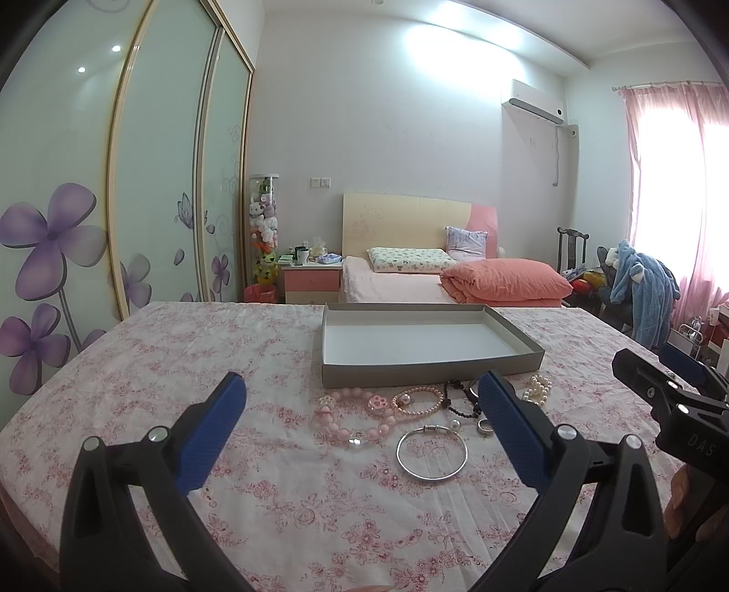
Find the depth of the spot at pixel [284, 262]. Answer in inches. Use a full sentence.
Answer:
In camera coordinates, the spot at pixel [284, 262] has a depth of 82.2 inches.
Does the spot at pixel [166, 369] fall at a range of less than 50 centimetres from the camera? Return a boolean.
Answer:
true
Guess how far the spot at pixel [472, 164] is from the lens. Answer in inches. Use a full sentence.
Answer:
Seen from the camera, the spot at pixel [472, 164] lies at a depth of 90.8 inches.
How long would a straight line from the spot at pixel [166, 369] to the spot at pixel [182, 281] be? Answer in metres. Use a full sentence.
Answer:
Measured point to point, the spot at pixel [166, 369] and the spot at pixel [182, 281] are 1.206 metres apart.
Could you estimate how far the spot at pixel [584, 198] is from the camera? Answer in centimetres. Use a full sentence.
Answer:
The estimated depth of the spot at pixel [584, 198] from the camera is 224.7 centimetres.
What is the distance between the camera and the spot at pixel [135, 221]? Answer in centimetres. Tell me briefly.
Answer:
The spot at pixel [135, 221] sits 82.3 centimetres from the camera.
